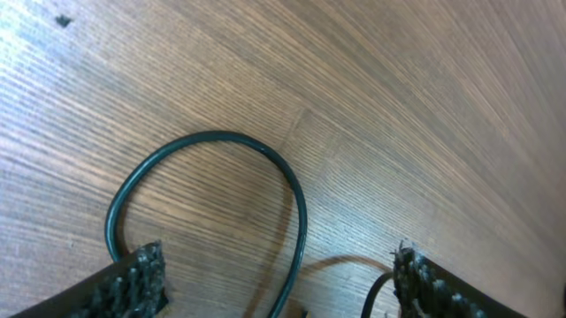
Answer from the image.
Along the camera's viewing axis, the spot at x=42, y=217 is 5.1 inches out.
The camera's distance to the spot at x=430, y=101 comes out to 9.5 inches.
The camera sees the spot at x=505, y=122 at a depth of 11.7 inches.
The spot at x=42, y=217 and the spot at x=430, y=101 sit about 10.7 inches from each other.
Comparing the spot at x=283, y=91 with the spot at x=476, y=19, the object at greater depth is the spot at x=476, y=19.
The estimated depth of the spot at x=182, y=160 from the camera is 6.1 inches.
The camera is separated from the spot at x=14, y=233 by 5.0 inches.
